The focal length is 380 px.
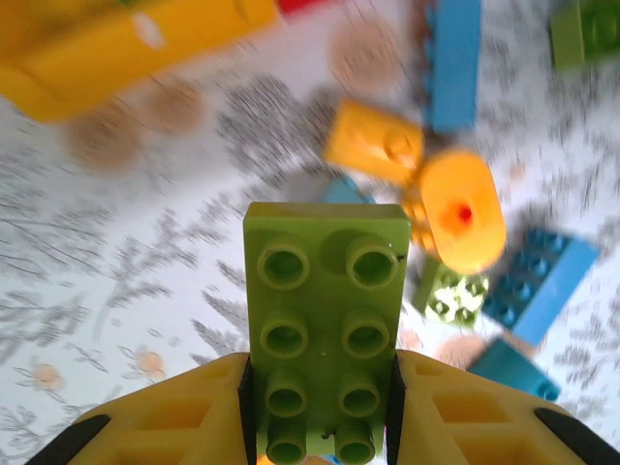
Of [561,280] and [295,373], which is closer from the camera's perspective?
[295,373]

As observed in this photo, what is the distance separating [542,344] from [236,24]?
0.843ft

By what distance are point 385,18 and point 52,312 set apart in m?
0.245

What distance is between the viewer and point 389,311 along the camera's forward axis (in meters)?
0.076

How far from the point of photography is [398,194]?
21.8 centimetres

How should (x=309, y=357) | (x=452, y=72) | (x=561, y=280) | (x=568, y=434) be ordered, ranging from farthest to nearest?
(x=561, y=280)
(x=452, y=72)
(x=309, y=357)
(x=568, y=434)

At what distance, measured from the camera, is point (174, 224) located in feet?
0.685

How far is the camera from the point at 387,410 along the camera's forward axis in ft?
0.275

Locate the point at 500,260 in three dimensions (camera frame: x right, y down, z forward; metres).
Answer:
(0.114, 0.016, 0.229)

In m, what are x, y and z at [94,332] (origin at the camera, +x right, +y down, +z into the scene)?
(-0.125, 0.057, 0.213)

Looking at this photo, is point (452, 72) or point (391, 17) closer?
point (452, 72)

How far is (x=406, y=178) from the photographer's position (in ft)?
0.639

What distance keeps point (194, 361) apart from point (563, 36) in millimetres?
275

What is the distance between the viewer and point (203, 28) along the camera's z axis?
0.539 feet

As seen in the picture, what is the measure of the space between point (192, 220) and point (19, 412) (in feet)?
0.495

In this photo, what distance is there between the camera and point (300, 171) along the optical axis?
0.211 meters

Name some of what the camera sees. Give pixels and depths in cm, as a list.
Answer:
- green brick (325, 321): 7.6 cm

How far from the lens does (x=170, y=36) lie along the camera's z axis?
0.162m
